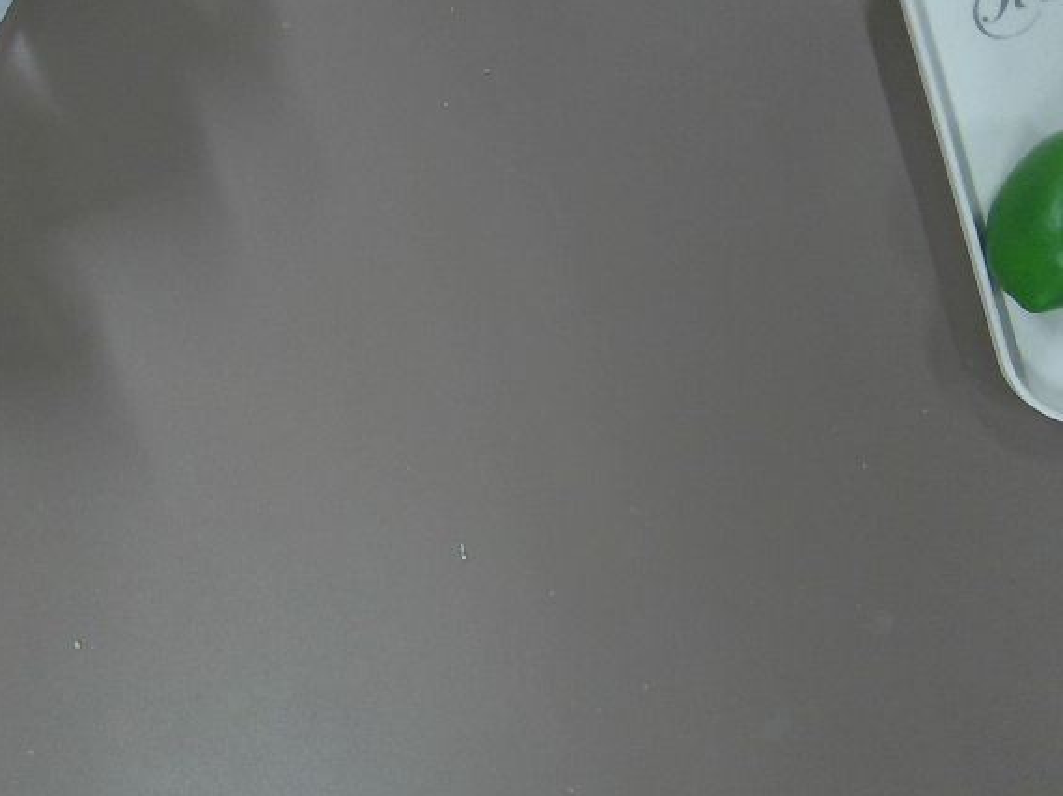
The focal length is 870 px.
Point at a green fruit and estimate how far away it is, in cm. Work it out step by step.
Location: (1034, 220)
Endpoints: (1022, 159), (1022, 308)
Size in pixels = 308 - 159 = 149 px
True size ≈ 5.6 cm
Depth = focal length · true size / size in pixels = 870 · 5.6 / 149 = 32.7 cm
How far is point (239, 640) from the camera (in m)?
0.39
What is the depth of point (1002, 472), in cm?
35.5
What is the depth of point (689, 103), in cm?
36.0
